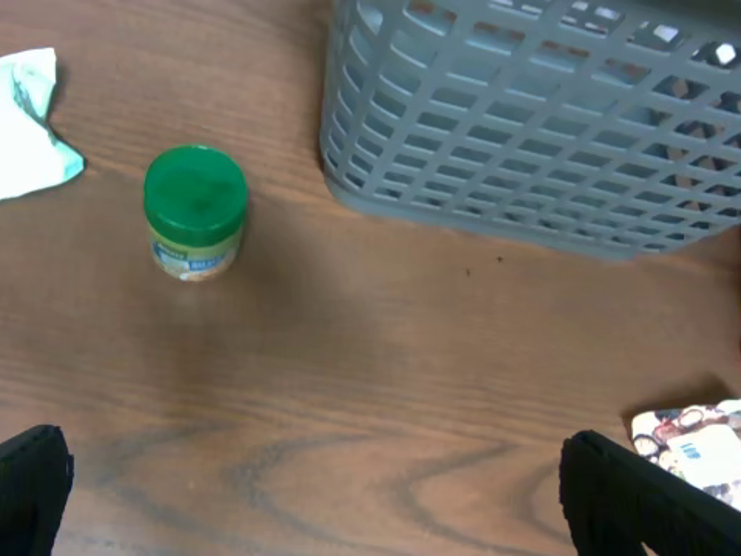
Distance from the claw tips to the green-lidded jar at (195, 178) is estimated at 10.2 inches.
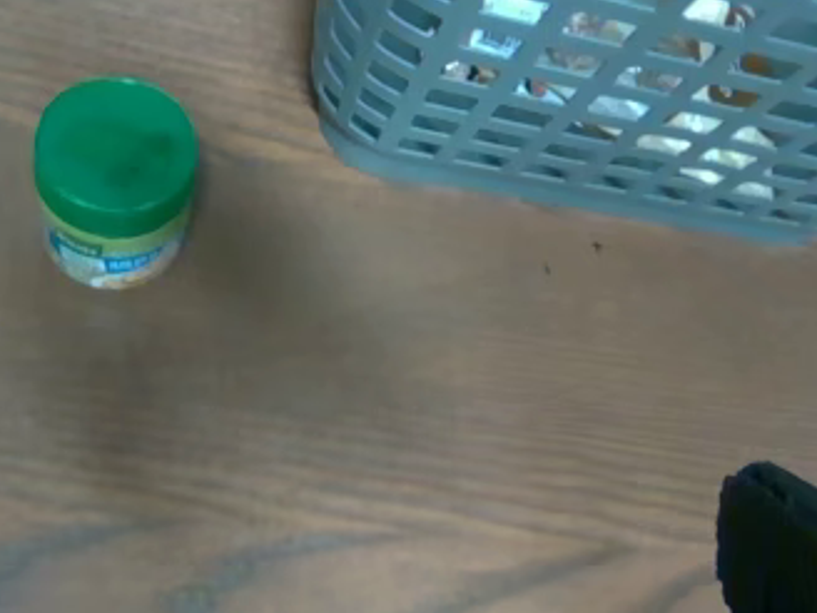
Distance from the claw tips to the green-lidded jar at (115, 138) is estimated at 10.2 inches.
